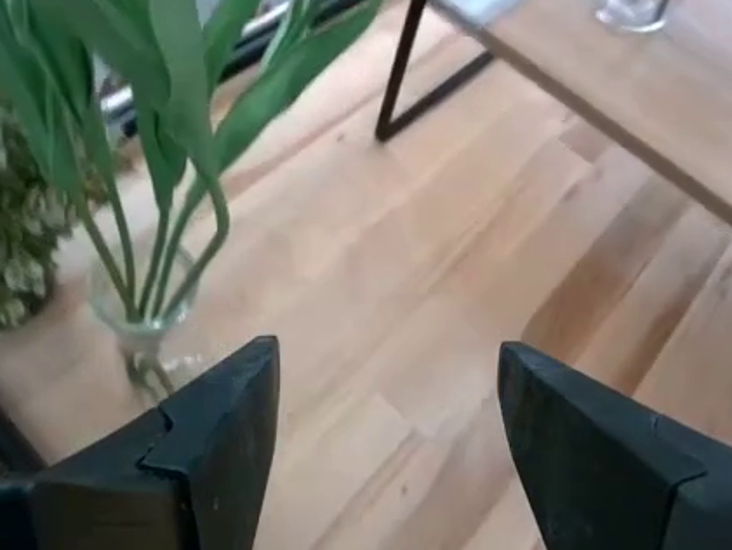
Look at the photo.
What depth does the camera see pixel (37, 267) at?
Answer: roughly 239 millimeters
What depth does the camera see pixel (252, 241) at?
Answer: roughly 414 millimeters
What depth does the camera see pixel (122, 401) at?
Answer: roughly 345 millimeters
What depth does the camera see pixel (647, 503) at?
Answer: roughly 65 millimeters
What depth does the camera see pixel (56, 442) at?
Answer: roughly 327 millimeters
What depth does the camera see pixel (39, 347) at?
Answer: roughly 350 millimeters
